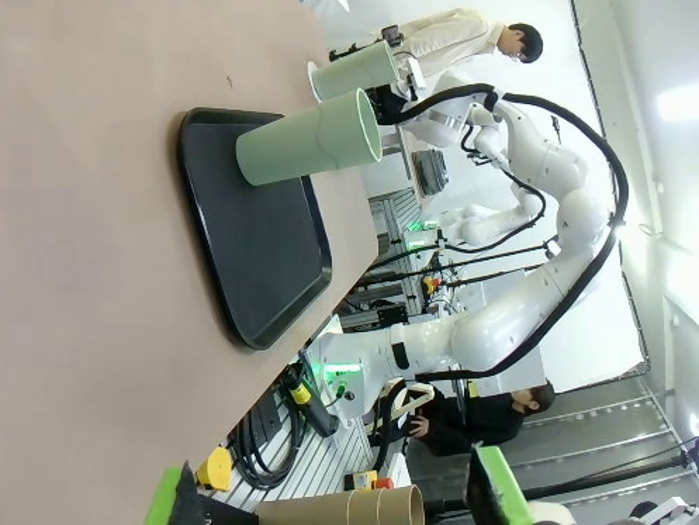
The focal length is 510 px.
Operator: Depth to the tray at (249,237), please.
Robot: 57.9 centimetres
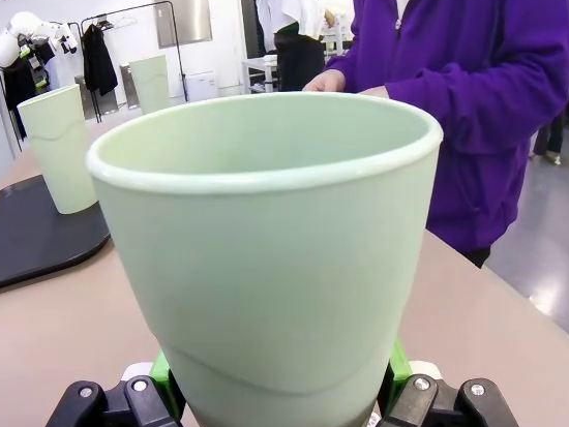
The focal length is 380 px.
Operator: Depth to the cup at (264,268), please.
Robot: 6.0 centimetres
